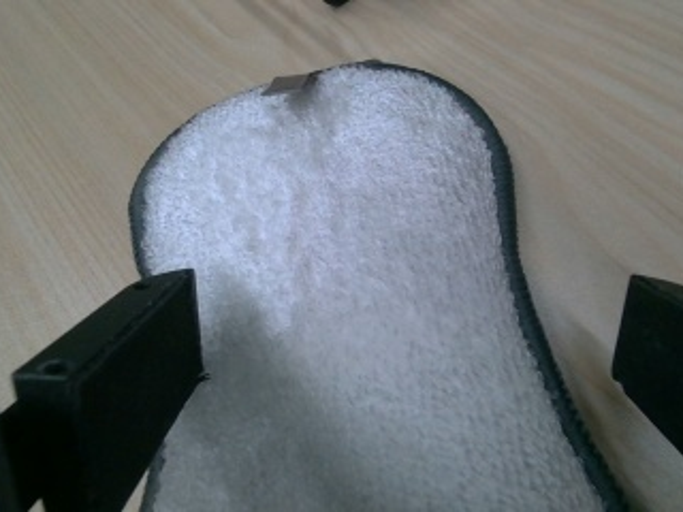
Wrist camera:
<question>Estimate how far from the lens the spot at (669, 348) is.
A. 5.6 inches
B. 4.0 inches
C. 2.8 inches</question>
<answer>C.</answer>
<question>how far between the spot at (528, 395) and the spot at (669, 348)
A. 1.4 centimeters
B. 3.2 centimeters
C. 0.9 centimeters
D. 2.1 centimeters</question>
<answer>B.</answer>
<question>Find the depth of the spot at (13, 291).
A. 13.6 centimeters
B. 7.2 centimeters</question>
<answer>A.</answer>
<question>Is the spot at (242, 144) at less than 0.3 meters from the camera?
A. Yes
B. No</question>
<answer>A.</answer>
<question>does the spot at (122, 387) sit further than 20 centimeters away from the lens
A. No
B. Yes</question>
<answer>A.</answer>
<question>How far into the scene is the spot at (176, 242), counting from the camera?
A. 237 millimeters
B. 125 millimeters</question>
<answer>B.</answer>
